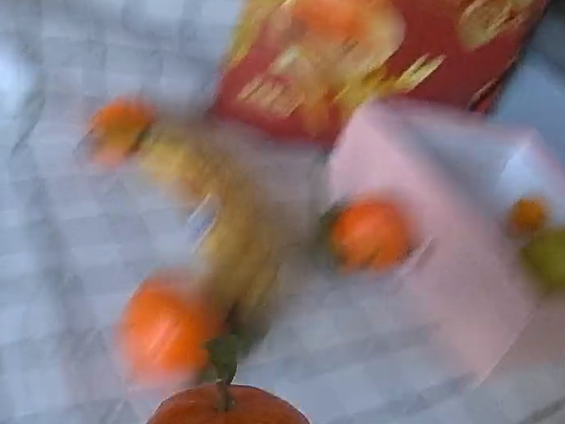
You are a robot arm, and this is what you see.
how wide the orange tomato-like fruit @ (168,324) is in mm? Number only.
44

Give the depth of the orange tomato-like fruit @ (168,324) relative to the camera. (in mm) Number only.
240

